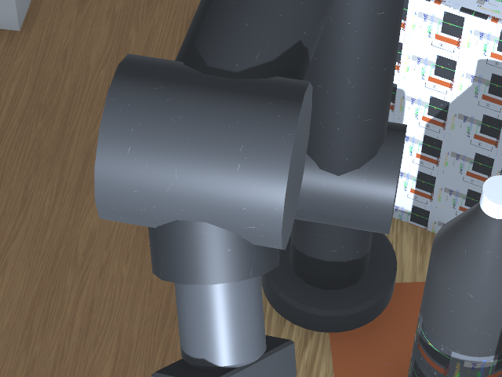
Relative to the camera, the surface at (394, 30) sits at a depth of 1.1 meters.
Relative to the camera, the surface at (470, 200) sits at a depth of 1.3 meters.
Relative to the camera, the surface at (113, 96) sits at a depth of 0.8 meters.
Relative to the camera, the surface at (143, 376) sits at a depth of 2.1 meters.
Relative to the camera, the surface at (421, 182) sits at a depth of 1.3 meters.
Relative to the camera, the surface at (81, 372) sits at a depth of 2.1 meters.
